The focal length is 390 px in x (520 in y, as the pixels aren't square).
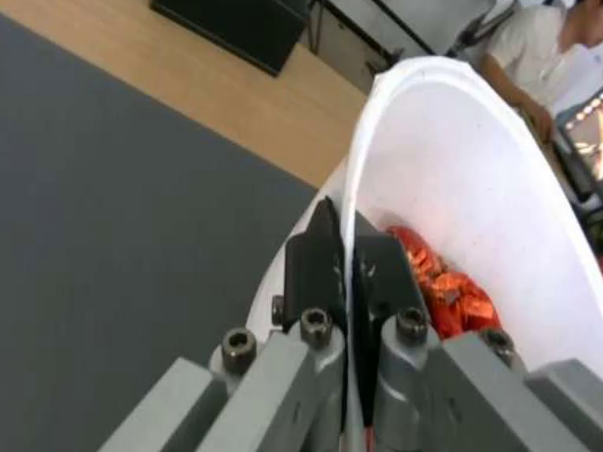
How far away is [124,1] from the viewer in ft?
1.60

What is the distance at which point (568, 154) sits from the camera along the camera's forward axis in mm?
1598

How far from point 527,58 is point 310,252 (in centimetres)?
236.7

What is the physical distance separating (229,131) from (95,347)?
0.26 metres

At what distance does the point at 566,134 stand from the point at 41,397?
68.18 inches

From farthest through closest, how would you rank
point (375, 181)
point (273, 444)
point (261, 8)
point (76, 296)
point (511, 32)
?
point (511, 32) > point (261, 8) > point (76, 296) > point (375, 181) > point (273, 444)

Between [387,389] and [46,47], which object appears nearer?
[387,389]

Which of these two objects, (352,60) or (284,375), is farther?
(352,60)

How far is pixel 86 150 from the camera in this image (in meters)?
0.36

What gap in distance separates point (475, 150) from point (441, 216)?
0.03 metres

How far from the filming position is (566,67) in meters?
2.13

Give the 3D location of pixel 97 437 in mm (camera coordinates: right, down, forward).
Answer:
(-147, 114, 274)

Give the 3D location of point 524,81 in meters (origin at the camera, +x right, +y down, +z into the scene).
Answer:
(1.211, -0.592, 2.101)

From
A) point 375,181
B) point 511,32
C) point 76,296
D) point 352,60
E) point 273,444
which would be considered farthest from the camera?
point 352,60

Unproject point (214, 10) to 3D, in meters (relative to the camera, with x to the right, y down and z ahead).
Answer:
(-0.116, -0.215, 0.514)

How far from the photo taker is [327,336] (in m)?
0.10

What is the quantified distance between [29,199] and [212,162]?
0.615 feet

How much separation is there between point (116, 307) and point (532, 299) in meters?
0.30

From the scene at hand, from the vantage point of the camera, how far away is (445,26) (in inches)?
126.10

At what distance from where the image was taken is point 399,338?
0.09m

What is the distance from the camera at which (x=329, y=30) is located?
2983mm

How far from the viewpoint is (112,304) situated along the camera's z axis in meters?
0.32

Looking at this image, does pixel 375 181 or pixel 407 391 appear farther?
pixel 375 181
